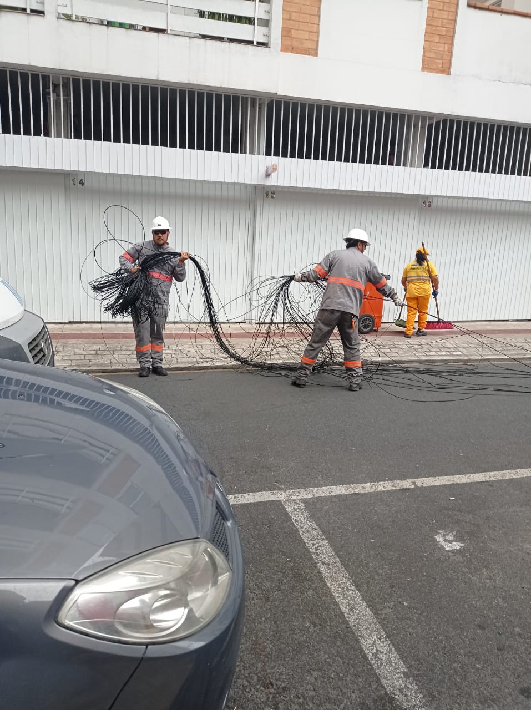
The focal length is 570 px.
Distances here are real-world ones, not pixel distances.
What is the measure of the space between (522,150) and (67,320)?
9960mm

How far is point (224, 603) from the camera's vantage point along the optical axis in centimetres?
181

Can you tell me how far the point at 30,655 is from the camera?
1403mm

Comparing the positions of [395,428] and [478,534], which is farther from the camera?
[395,428]

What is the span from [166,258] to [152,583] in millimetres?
5949

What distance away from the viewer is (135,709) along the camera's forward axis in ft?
4.93

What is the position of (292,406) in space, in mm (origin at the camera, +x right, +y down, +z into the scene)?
(296, 577, 6293)

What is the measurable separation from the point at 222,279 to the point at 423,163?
15.5 ft

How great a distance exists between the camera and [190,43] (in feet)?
31.3

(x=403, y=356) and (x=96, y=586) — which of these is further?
(x=403, y=356)

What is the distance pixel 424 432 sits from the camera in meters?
5.64

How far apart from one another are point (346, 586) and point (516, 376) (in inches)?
243

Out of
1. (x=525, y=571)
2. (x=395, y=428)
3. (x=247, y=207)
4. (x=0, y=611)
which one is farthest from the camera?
(x=247, y=207)

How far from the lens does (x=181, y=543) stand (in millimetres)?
1768

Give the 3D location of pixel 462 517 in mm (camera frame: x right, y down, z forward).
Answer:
(1357, 1122, 3900)

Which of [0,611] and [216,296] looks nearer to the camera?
[0,611]

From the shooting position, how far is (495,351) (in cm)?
973

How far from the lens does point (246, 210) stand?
35.4 feet

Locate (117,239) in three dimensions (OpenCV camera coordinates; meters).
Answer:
(-2.67, -2.08, 10.25)

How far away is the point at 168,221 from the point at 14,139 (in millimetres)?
2821

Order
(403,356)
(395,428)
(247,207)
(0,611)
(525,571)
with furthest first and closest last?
1. (247,207)
2. (403,356)
3. (395,428)
4. (525,571)
5. (0,611)

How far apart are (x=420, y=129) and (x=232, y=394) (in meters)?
7.61

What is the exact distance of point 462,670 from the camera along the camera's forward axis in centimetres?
252
